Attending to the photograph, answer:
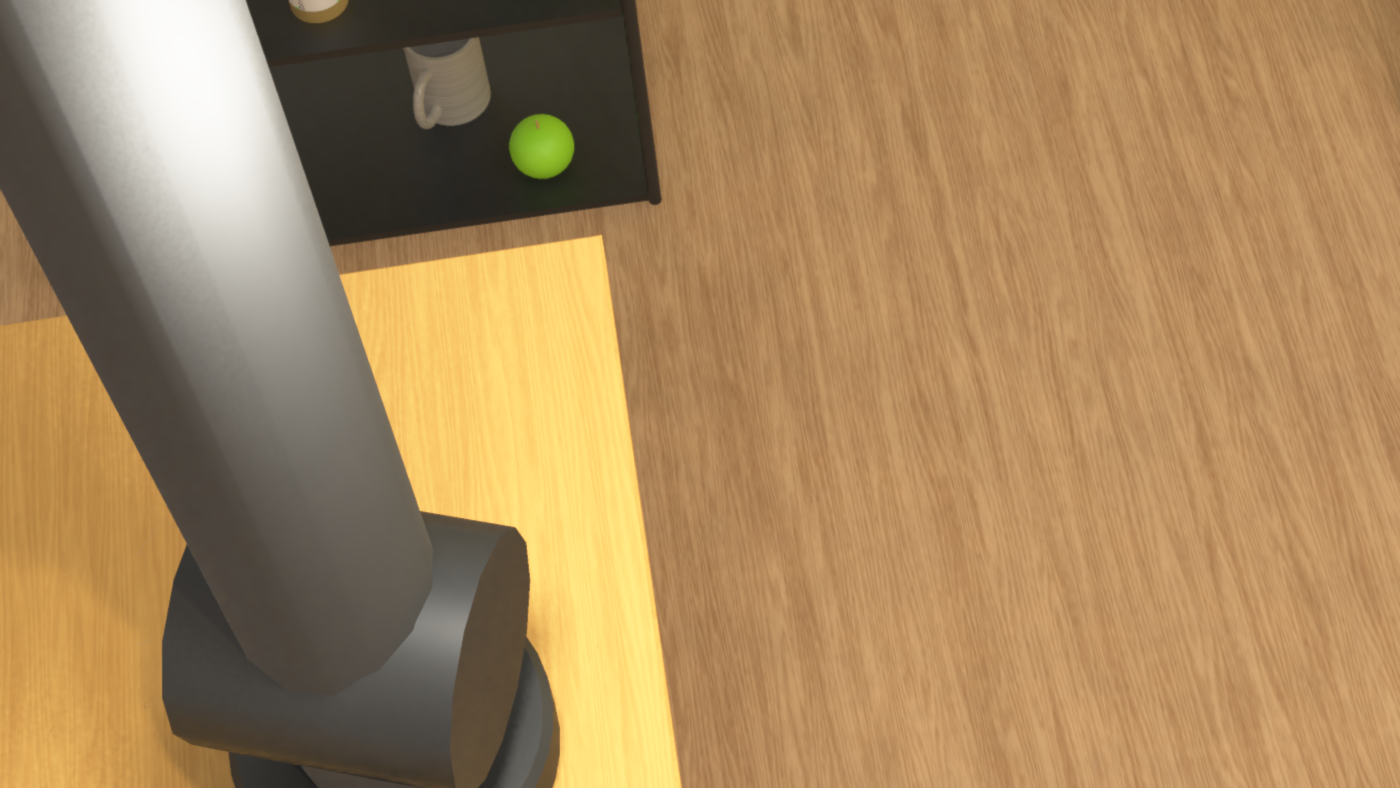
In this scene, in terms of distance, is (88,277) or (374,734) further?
(374,734)

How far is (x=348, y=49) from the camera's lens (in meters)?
2.06

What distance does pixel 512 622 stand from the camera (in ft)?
3.25

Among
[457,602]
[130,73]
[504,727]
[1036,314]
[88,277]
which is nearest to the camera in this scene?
[130,73]

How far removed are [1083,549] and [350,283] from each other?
3.326ft

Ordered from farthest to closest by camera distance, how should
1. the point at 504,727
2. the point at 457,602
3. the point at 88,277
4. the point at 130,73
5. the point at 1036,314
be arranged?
the point at 1036,314 → the point at 504,727 → the point at 457,602 → the point at 88,277 → the point at 130,73

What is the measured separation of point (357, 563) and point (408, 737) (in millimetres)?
99

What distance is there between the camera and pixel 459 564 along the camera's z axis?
0.93 m

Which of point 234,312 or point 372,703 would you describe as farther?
point 372,703

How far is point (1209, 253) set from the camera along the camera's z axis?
2225 mm

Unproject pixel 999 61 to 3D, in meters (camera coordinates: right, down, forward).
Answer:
(0.291, -0.323, 2.359)

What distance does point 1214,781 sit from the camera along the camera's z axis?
1957 millimetres

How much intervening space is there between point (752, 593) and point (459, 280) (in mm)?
906

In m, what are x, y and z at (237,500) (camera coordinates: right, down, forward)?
(-0.152, 0.035, 0.796)

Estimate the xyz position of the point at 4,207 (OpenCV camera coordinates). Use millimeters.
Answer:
(-672, -180, 2344)

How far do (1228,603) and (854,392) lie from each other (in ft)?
1.24

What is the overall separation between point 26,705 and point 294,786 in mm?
152

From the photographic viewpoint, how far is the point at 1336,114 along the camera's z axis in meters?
2.30

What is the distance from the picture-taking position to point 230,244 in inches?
27.16

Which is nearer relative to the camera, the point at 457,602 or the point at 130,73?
the point at 130,73

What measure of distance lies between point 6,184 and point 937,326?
159.1cm

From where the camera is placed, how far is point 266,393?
75.0cm

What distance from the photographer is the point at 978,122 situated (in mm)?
2321
